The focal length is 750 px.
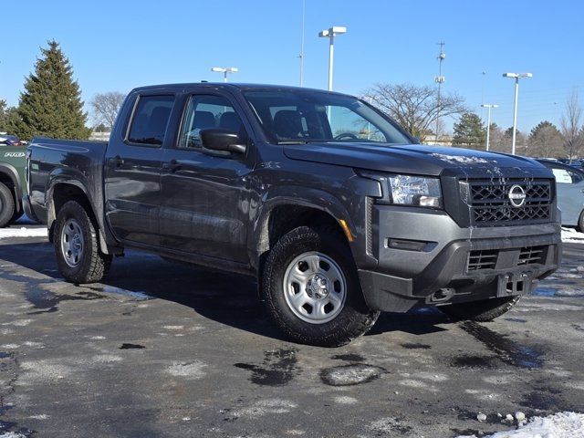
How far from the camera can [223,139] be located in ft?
18.7

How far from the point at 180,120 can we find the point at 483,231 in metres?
2.90

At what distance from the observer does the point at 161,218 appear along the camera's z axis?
6492 millimetres

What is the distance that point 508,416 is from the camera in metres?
4.01

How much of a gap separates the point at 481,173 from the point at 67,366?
303cm

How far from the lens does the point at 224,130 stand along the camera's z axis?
578cm

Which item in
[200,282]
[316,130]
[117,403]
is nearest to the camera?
[117,403]

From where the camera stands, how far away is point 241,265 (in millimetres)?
5930

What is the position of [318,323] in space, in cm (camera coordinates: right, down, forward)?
(19, 74, 532)

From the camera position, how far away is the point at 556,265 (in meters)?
5.55

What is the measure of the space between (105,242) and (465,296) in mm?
3808

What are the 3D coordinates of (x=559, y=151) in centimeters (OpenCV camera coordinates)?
(2774, -704, 7738)

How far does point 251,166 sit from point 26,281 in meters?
3.56

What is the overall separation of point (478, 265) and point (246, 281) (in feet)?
11.9

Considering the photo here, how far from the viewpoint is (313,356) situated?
521cm

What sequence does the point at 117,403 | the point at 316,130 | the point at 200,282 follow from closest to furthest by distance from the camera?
the point at 117,403
the point at 316,130
the point at 200,282

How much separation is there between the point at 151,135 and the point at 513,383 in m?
3.87

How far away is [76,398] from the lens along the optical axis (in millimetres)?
4297

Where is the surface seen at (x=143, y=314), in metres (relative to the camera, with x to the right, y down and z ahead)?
(-1.29, 0.83, 6.50)

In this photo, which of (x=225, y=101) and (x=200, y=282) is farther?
(x=200, y=282)

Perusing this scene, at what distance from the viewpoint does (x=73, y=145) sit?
771 centimetres

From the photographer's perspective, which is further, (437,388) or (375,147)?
(375,147)

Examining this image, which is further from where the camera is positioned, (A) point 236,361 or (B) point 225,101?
(B) point 225,101
